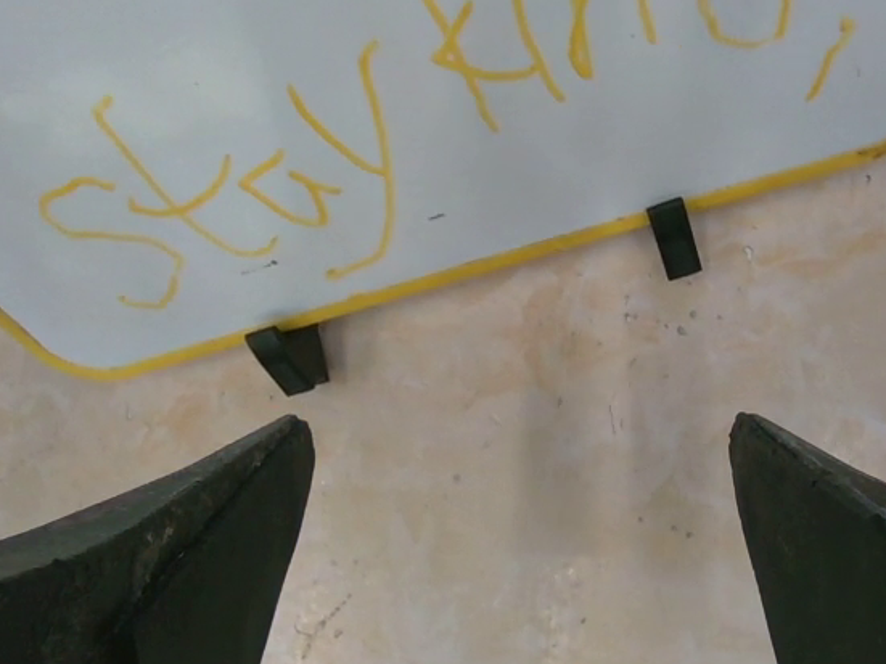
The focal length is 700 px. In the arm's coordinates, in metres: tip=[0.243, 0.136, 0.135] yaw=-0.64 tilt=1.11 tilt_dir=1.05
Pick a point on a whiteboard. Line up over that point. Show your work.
Whiteboard: at (211, 139)
Spot straight below the gripper: (599, 458)
Gap right in the picture ≈ -0.108 m
Gap up in the picture ≈ 0.095 m
Picture right, in the arm's axes = (cos(yaw), sin(yaw)) = (cos(-0.64), sin(-0.64)) = (0.802, -0.597)
Picture up, in the arm's axes = (-sin(yaw), cos(yaw)) = (0.597, 0.802)
Move = gap right · picture right + gap up · picture up = -0.108 · (0.802, -0.597) + 0.095 · (0.597, 0.802) = (-0.030, 0.141) m
Goal = tip + move = (0.243, 0.136) + (-0.030, 0.141) = (0.213, 0.277) m
Distance to move = √((-0.030)² + 0.141²) = 0.144 m
Already lined up (within 0.02 m)? 0.144 ≥ 0.02, so no
